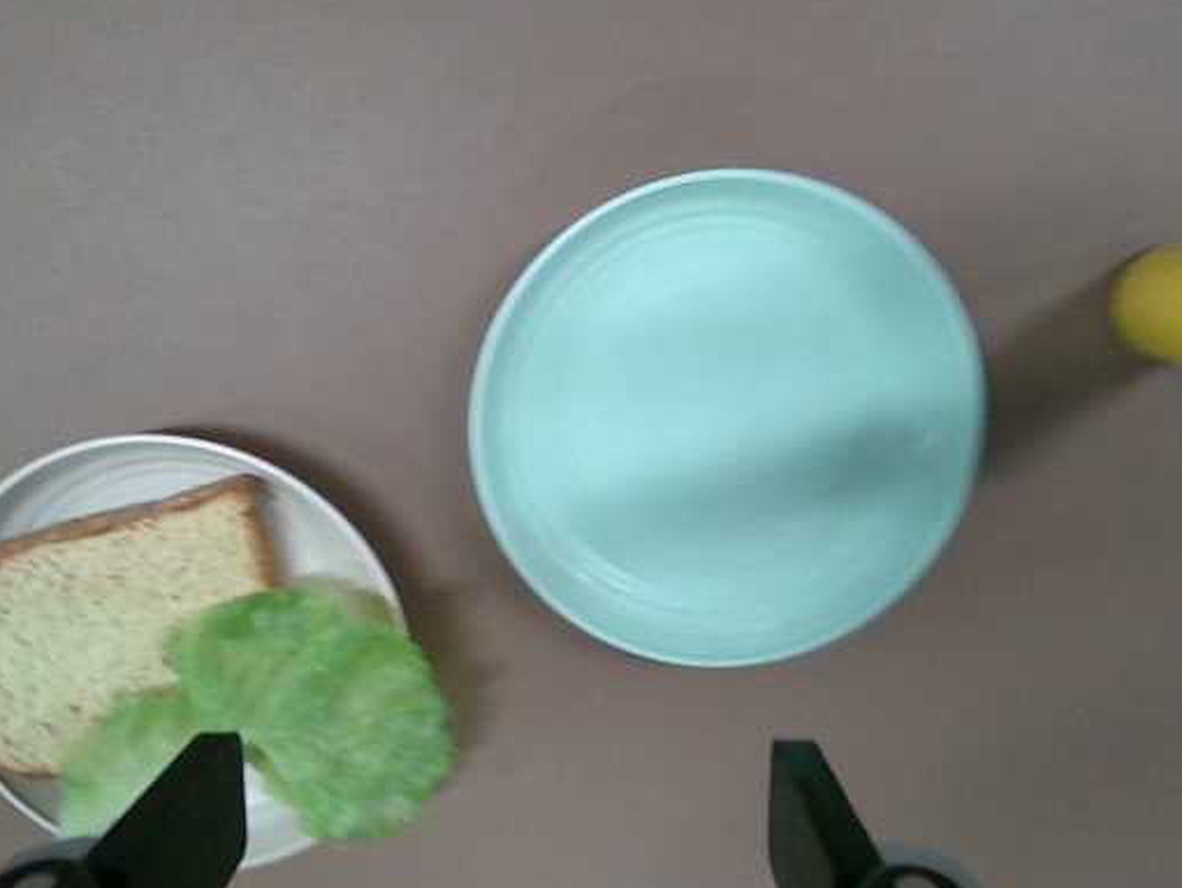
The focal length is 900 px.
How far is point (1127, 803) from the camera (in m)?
0.421
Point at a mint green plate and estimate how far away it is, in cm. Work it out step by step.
Location: (726, 411)
Edges: (469, 417), (981, 417)
Size in the image = 981 − 469 = 512 px
Physical size ≈ 20.0 cm
Depth = focal length × physical size / size in the image = 900 × 20.0 / 512 = 35.2 cm
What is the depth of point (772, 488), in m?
0.377
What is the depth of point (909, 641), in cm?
40.1
